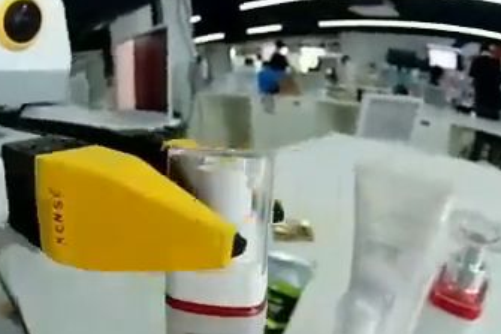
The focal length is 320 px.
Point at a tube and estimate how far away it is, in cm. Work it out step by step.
Location: (214, 307)
Endpoints: (166, 306), (264, 308)
Span in the image = √((264 - 166)² + (308 - 306)²) = 98 px
Actual span ≈ 2.7 cm
Depth = focal length × actual span / span in the image = 320 × 2.7 / 98 = 8.8 cm
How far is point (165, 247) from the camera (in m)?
0.065
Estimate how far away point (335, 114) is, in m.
2.526
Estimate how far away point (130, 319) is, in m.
0.333
